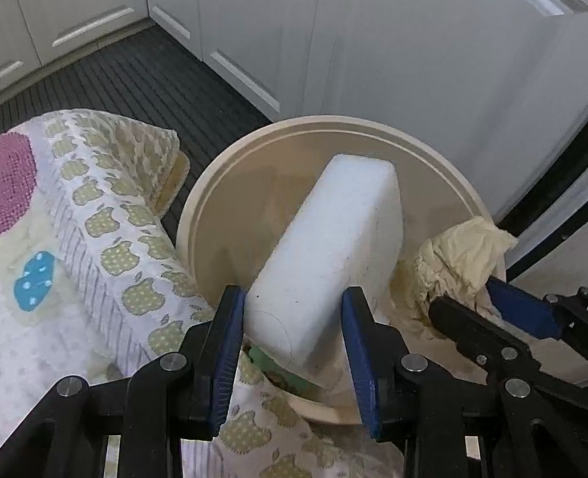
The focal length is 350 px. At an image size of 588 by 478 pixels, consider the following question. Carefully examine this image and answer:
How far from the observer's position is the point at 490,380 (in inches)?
4.36

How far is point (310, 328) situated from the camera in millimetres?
112

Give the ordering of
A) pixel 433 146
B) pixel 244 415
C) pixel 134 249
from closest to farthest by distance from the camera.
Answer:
pixel 244 415 → pixel 134 249 → pixel 433 146

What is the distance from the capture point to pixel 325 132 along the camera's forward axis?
32.4 centimetres

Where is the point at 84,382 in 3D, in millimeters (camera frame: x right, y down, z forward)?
(-50, 36, 69)

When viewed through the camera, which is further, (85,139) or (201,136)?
(201,136)

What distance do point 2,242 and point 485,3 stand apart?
502 millimetres

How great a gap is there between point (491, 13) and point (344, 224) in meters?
0.366

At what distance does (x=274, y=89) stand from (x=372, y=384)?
78.1cm

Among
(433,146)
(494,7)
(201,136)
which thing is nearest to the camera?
(494,7)

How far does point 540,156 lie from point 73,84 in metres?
1.307

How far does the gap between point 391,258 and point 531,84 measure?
13.20 inches

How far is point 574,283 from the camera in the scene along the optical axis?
346 mm

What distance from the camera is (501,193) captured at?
0.442 m

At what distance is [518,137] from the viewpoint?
14.54 inches

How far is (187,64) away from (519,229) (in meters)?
1.039

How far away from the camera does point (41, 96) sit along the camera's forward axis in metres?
0.925

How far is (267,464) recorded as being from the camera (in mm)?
129

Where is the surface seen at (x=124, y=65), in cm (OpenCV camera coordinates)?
(-59.2, -59.1, 100.6)

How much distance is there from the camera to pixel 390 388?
7.5 cm

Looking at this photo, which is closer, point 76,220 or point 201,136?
point 76,220

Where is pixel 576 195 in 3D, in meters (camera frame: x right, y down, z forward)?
(0.293, -0.039, 0.274)

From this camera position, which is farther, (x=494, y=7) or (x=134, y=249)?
(x=494, y=7)
